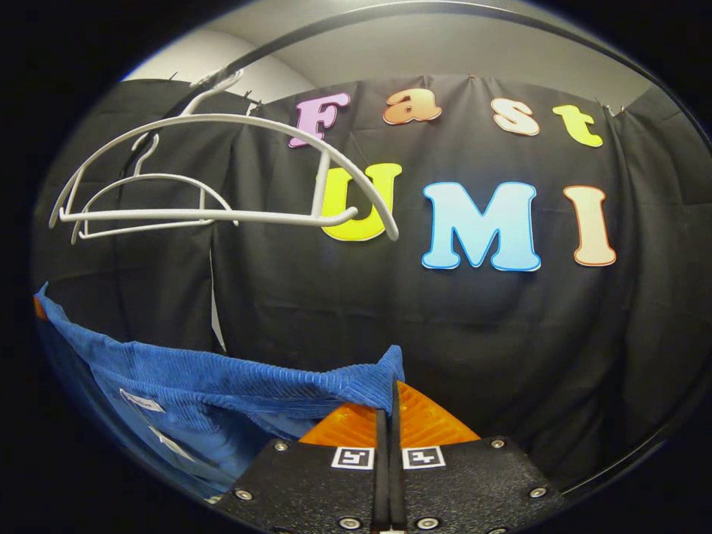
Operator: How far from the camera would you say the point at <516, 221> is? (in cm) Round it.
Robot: 56 centimeters
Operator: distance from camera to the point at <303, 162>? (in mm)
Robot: 841 millimeters
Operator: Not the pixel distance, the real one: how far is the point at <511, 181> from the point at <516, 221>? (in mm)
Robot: 150 millimeters
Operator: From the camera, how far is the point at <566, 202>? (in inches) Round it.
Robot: 19 inches
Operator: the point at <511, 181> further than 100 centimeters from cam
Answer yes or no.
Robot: no
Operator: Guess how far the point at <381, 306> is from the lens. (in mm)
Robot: 706 millimeters
